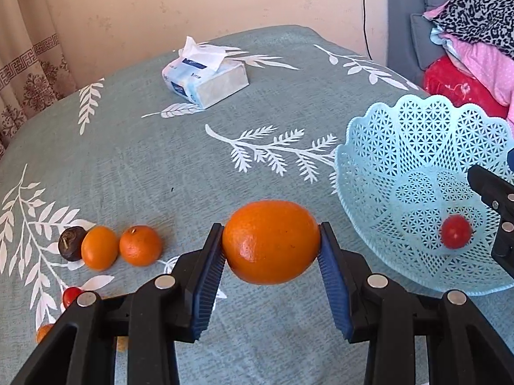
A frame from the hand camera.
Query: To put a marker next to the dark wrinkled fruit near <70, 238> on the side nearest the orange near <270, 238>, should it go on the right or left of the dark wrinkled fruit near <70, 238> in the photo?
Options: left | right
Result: right
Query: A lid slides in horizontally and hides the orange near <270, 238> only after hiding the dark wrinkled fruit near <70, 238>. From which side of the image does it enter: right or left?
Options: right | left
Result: left
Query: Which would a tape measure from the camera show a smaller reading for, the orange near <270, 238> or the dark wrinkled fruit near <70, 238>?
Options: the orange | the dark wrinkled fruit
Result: the orange
